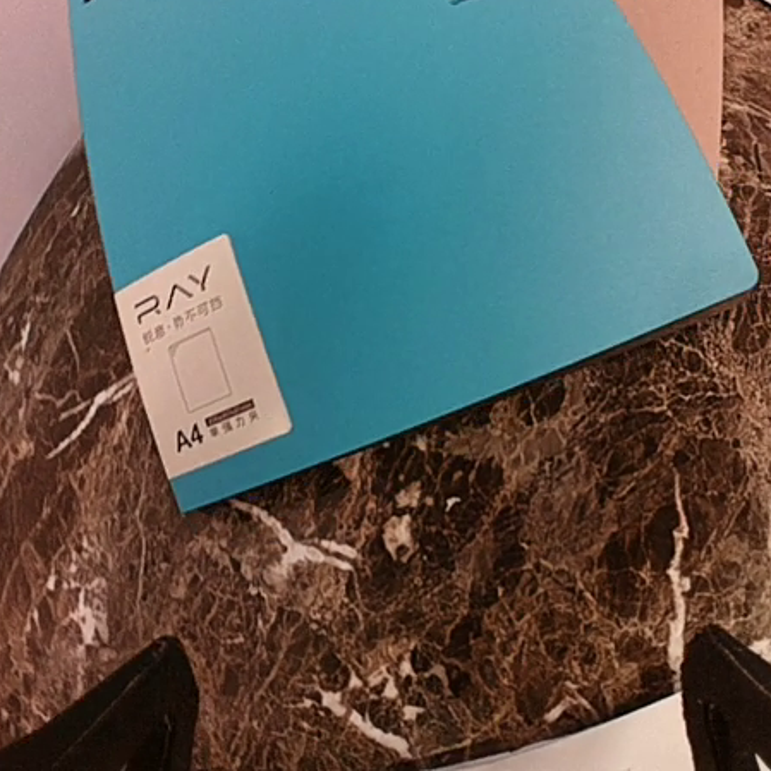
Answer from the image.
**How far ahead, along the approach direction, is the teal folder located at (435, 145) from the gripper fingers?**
15.1cm

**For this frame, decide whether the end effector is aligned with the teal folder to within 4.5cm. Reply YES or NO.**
NO

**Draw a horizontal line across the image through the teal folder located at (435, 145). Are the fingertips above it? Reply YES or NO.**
NO

